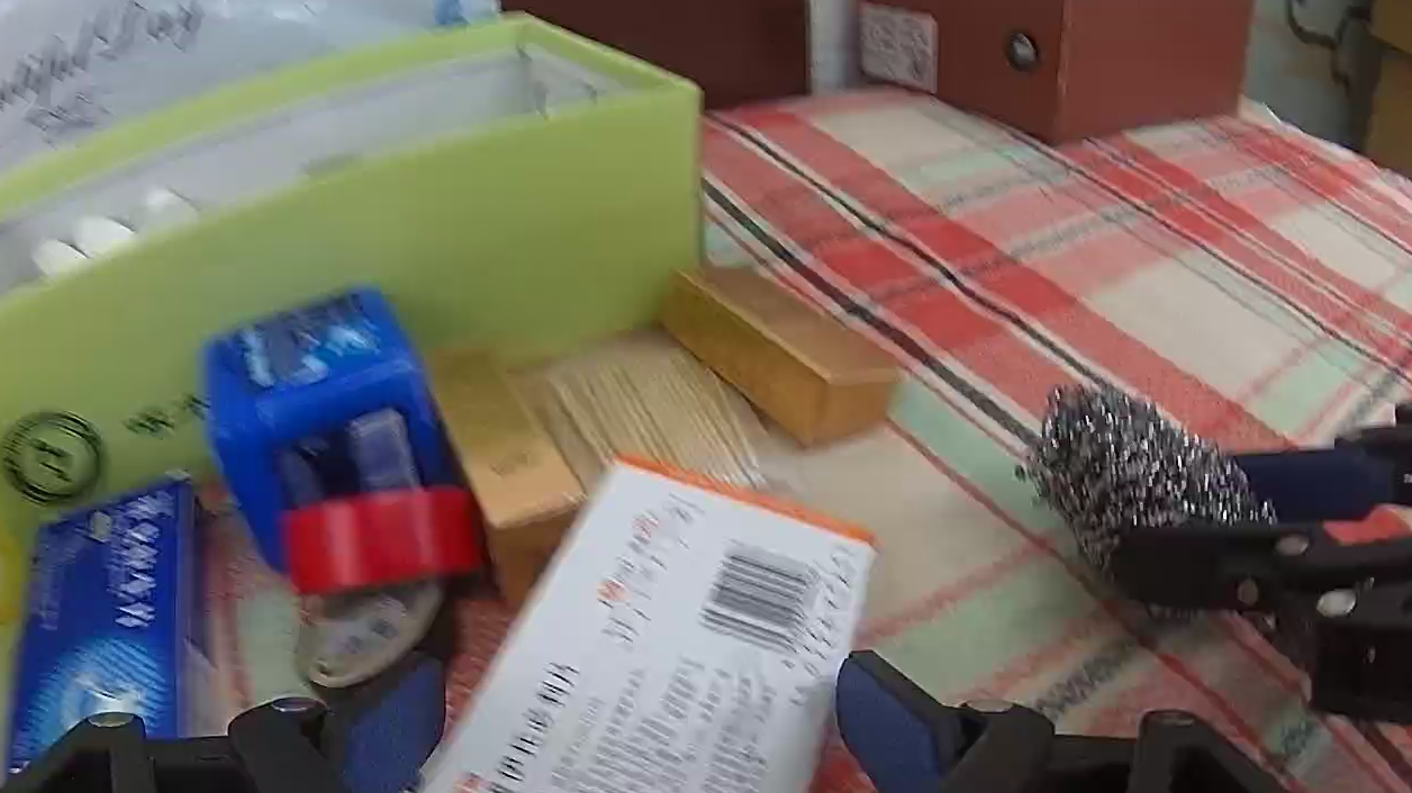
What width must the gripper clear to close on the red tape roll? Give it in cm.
2.1 cm
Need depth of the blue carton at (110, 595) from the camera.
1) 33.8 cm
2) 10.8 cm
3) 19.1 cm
3) 19.1 cm
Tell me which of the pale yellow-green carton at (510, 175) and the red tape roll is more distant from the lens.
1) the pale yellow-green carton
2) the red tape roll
1) the pale yellow-green carton
